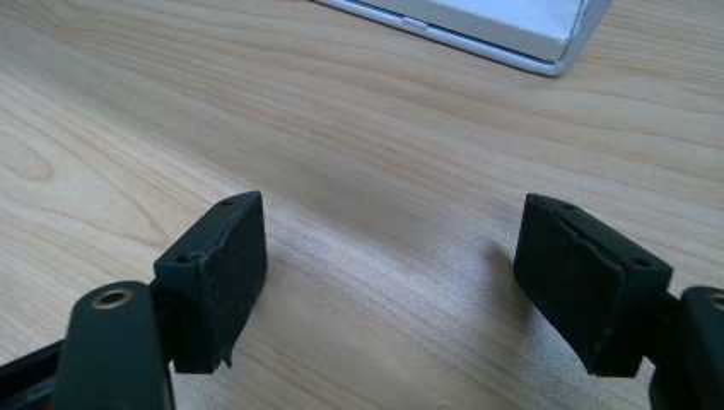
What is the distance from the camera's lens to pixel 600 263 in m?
0.066

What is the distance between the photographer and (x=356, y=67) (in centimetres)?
14.3

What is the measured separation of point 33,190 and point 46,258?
2.7cm

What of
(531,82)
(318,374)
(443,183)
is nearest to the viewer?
(318,374)

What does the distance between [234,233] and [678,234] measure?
5.02 inches

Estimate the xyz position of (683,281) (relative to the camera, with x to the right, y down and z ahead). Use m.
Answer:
(0.093, 0.021, 0.105)

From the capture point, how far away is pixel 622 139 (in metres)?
0.128

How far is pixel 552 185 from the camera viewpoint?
0.120m

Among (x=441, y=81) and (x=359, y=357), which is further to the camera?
(x=441, y=81)

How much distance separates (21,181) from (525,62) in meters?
0.179

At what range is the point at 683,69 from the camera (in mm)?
144

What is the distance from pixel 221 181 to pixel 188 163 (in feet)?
0.047

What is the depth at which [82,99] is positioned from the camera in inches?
5.35

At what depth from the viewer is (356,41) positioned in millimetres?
150

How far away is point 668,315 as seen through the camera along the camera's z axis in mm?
62

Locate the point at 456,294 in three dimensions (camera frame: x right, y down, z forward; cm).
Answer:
(2.7, 2.5, 10.3)

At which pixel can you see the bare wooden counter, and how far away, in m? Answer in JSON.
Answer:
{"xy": [359, 135], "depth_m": 0.128}

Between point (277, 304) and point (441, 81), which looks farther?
point (441, 81)
